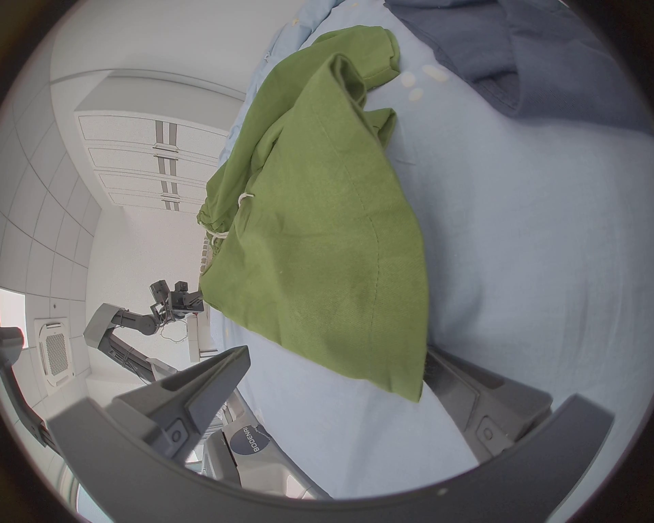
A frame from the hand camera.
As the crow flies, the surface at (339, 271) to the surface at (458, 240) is 2.4 inches.
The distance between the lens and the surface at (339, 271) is 4.0 inches.
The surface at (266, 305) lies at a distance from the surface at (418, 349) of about 6.4 inches.
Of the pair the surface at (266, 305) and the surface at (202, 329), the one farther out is the surface at (202, 329).
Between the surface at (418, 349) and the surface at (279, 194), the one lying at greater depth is the surface at (279, 194).
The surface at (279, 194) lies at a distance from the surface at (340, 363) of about 6.0 inches.
